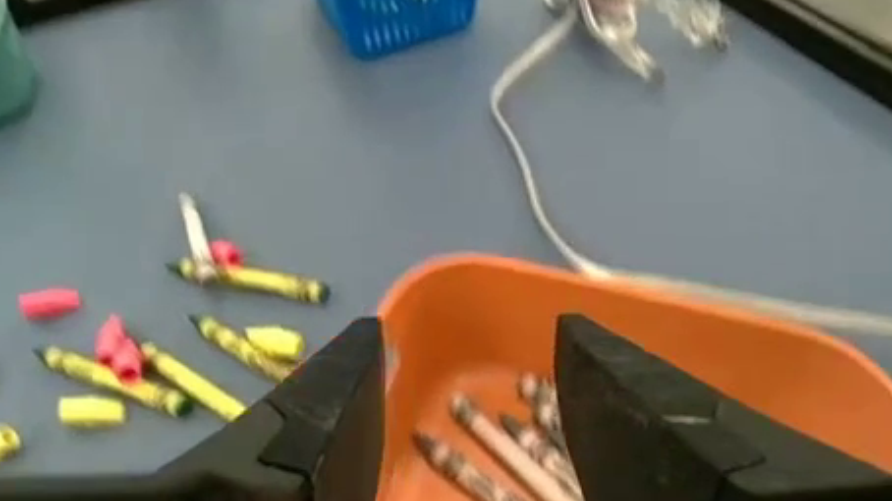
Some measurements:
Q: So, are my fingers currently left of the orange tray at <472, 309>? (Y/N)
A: Y
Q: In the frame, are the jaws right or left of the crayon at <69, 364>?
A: right
